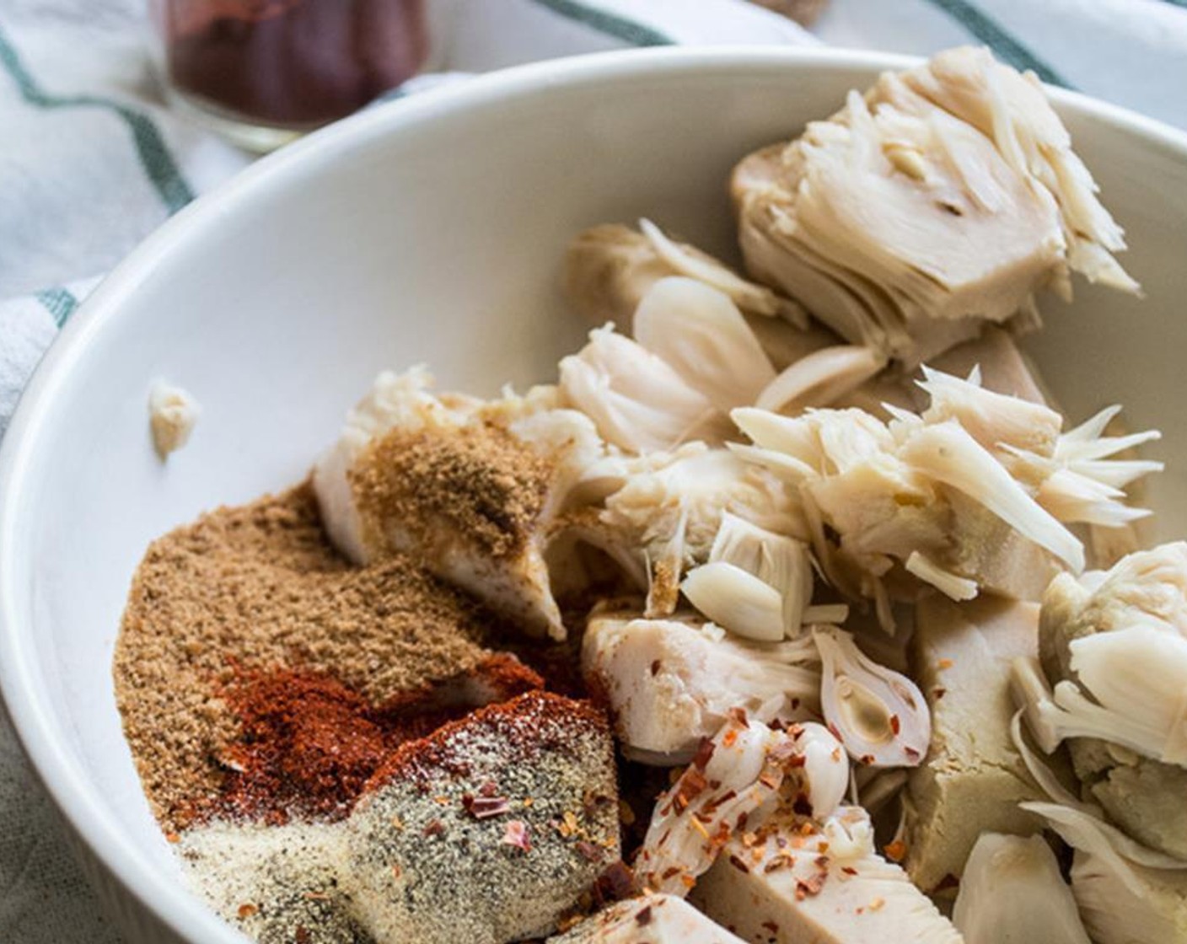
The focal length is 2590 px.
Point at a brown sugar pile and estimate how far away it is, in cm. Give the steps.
Location: (271, 627)
Edge pixels: (118, 680), (459, 592)
Span in pixels = √((459 − 118)² + (680 − 592)²) = 352 px
Actual span ≈ 5.0 cm
Depth = focal length × actual span / span in pixels = 2590 × 5.0 / 352 = 36.8 cm
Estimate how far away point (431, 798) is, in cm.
33.4
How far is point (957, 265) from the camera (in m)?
0.39
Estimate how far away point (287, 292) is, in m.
0.41
